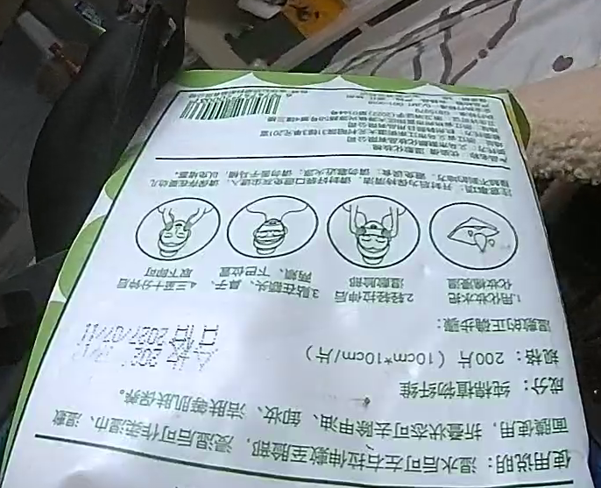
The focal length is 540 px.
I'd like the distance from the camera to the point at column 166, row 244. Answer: The point at column 166, row 244 sits about 0.107 meters away.
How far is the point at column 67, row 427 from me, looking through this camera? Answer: Estimated at 0.081 meters.
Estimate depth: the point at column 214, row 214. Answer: About 0.112 meters from the camera.
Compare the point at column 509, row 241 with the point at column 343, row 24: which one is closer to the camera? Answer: That's the point at column 509, row 241.
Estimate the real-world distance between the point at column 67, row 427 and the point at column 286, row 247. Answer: Just about 0.053 meters.
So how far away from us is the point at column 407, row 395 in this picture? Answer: Depth: 0.084 meters.
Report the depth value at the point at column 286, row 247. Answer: That's 0.105 meters.
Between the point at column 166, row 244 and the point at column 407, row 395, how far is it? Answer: Best guess: 0.056 meters.
